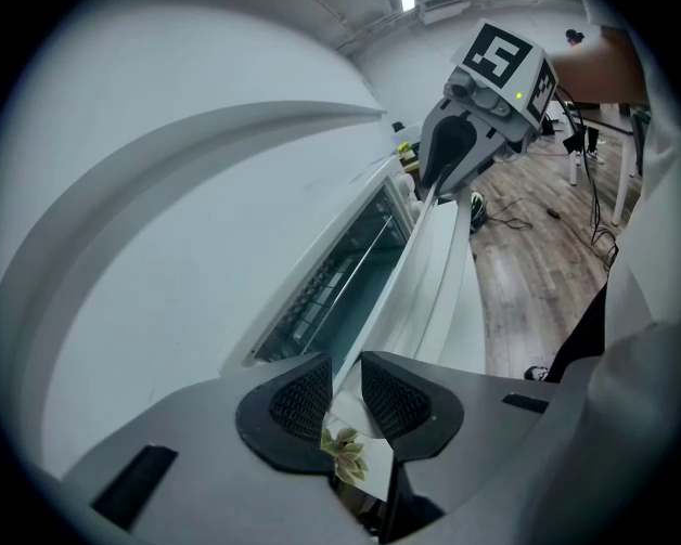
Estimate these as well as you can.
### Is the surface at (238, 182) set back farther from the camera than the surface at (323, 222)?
Yes.

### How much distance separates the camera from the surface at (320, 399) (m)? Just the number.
0.092

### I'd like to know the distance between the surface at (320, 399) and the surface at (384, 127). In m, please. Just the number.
3.847

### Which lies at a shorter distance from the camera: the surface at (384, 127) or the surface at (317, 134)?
surface at (317, 134)

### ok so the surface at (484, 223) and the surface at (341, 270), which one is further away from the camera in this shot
surface at (484, 223)

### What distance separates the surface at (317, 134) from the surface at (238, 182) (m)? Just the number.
0.783

